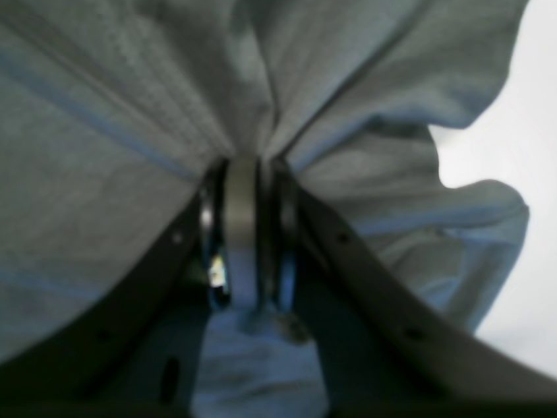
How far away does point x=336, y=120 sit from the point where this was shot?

Close to 112 mm.

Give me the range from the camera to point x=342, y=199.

That's 124 mm.

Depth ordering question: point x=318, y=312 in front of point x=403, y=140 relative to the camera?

yes

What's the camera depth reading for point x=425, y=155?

Roughly 124 mm.

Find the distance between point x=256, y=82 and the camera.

I'd estimate 106 mm.

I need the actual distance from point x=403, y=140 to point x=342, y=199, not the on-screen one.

About 28 mm, straight-line.

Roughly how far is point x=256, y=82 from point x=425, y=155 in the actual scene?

Estimated: 61 mm.

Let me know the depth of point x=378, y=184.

About 125 mm.

